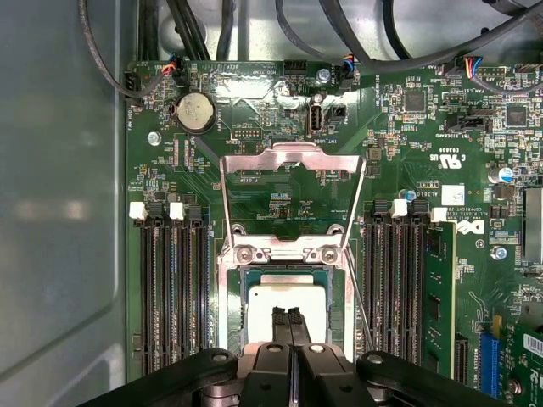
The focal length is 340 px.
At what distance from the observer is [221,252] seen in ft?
0.621

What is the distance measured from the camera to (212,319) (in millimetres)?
191

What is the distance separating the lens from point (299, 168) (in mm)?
184

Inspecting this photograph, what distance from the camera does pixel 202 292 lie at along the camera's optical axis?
0.190 meters

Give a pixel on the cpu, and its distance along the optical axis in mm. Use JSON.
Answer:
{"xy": [287, 297], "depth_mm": 183}

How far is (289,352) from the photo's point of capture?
0.117 metres

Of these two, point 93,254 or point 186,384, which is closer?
point 186,384

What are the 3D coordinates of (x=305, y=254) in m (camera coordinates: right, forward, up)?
(0.020, 0.186, -0.025)

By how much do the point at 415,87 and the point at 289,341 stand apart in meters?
0.155

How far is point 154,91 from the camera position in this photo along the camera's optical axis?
0.624ft

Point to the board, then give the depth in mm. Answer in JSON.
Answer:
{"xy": [424, 144], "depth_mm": 191}

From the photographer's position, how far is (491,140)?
192 mm

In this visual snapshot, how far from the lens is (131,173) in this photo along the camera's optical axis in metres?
0.191

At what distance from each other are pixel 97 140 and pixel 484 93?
21.3 cm

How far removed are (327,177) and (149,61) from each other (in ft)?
0.398

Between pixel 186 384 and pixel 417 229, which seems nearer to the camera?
pixel 186 384

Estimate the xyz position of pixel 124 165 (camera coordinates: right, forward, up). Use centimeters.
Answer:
(-8.3, 19.0, 2.5)

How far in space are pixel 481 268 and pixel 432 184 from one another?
5.7 cm
